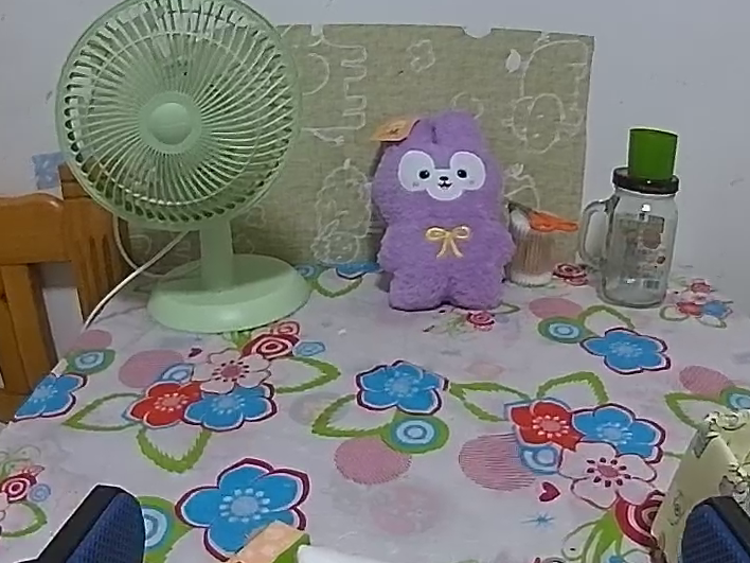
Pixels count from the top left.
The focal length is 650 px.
Prompt: If the purple plush were pushed toward the right edge of the photo, would it get horizontally farther from the green lid?
Response: no

Prompt: Which side of the purple plush needs a block so the green lid can't slide sideways into it, left or right, from the camera's view?
Response: right

Prompt: If the picture were flipped upside down, would the purple plush be above the green lid?
Response: yes

